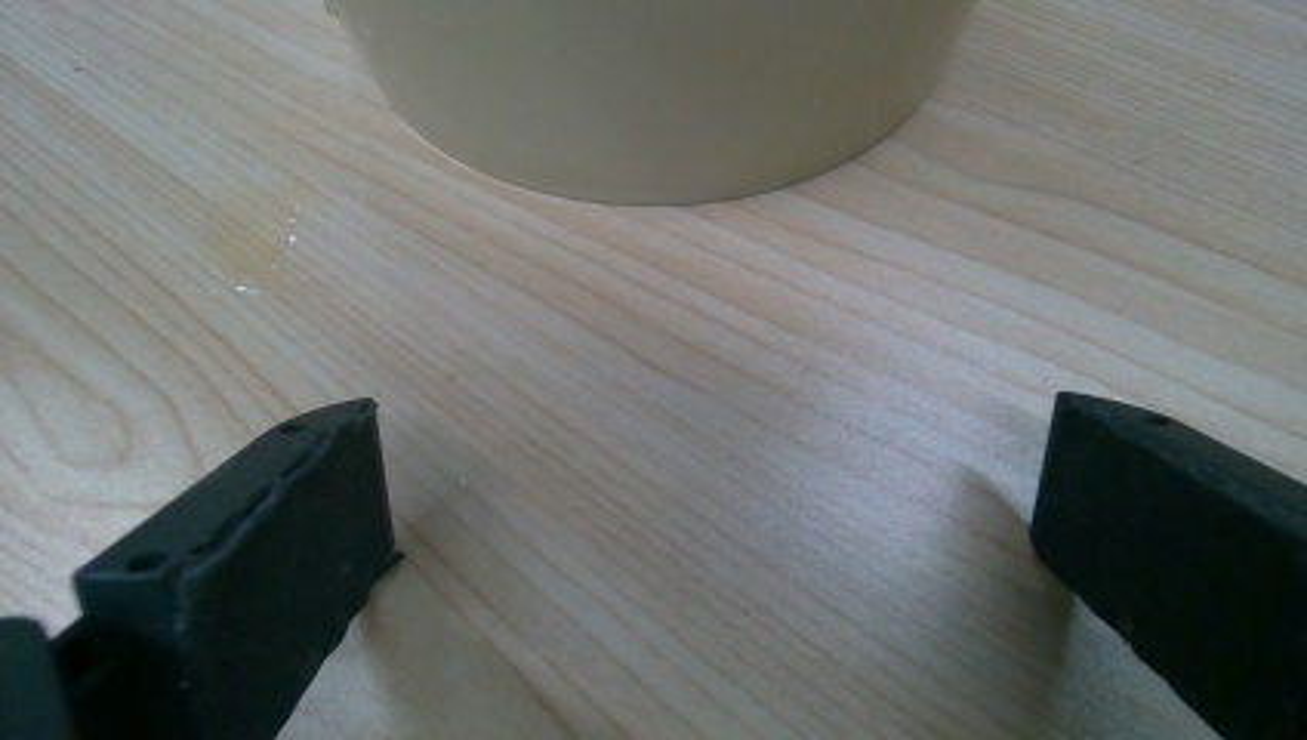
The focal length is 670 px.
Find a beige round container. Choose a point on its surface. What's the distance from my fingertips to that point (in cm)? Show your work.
Where the fingertips would meet: pixel (705, 408), depth ≈ 11.2 cm
Beige round container: pixel (618, 100), depth ≈ 10.3 cm
Ahead = object depth − fingertip depth = 10.3 − 11.2 = -0.9 cm
Right of the fingertips ≈ -1.4 cm
Down from the fingertips ≈ -4.8 cm
Distance = √(ahead² + right² + down²) = √((-0.9)² + (-1.4)² + (-4.8)²) = 5.1 cm
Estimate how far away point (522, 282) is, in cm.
11.7
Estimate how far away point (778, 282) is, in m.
0.117
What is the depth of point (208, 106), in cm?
13.7
